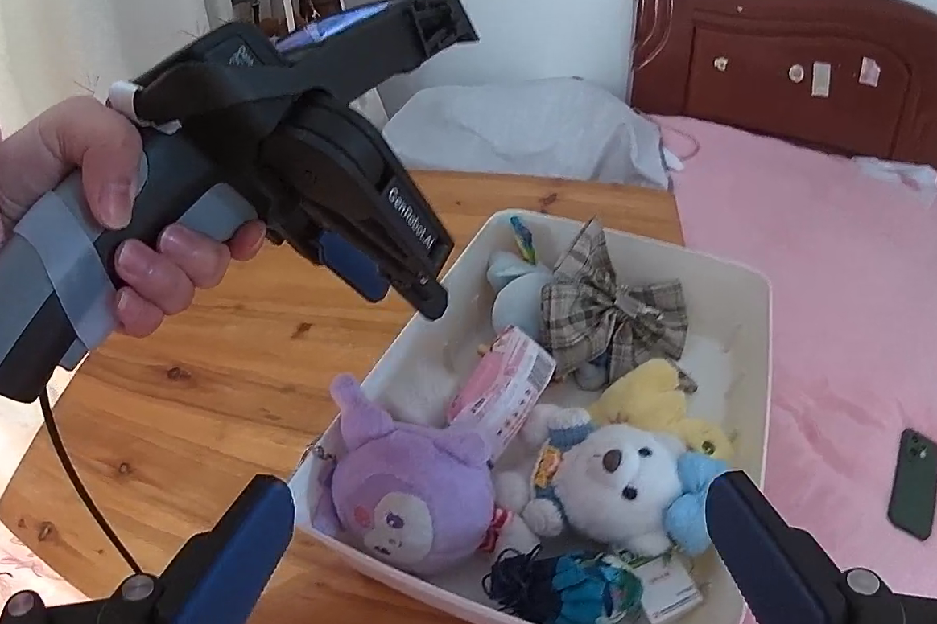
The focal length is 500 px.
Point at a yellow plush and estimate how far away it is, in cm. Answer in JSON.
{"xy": [644, 399], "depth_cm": 32.1}
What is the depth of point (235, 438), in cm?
36.5
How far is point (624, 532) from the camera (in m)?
0.25
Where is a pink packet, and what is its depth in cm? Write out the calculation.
Position in the image: (509, 381)
Edge pixels: (475, 370), (531, 410)
Size in pixels = √((531 - 475)² + (410 - 370)²) = 69 px
Real size ≈ 4.3 cm
Depth = focal length × real size / size in pixels = 500 × 4.3 / 69 = 31.2 cm
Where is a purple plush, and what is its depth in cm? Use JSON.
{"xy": [411, 490], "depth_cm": 24.2}
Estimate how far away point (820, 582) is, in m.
0.07
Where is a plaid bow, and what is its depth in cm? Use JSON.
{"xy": [595, 315], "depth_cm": 37.3}
